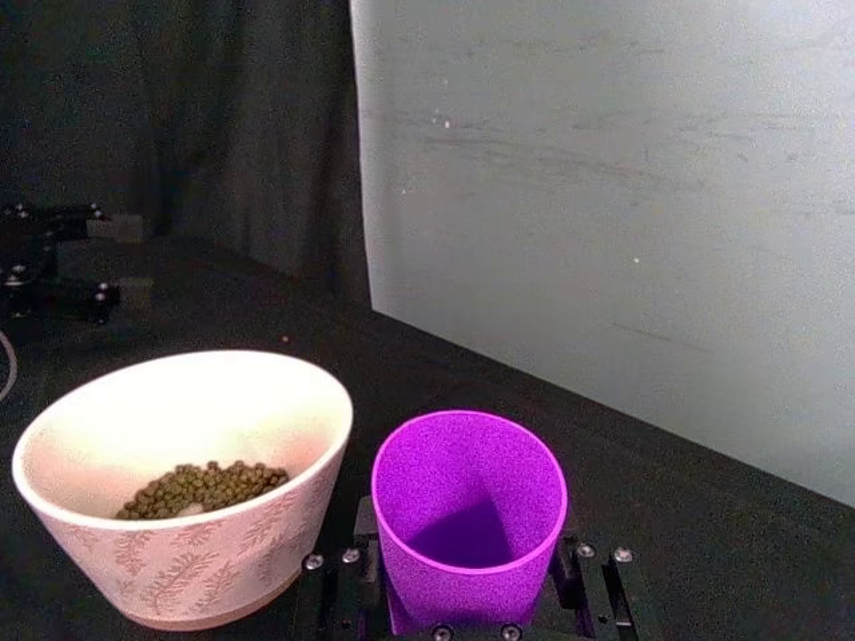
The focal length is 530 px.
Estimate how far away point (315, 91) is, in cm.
84.5
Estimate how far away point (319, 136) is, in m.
0.866
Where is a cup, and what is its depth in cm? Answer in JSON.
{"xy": [468, 513], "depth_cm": 16.5}
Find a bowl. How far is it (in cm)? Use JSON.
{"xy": [80, 433], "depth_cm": 24.1}
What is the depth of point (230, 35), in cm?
79.0
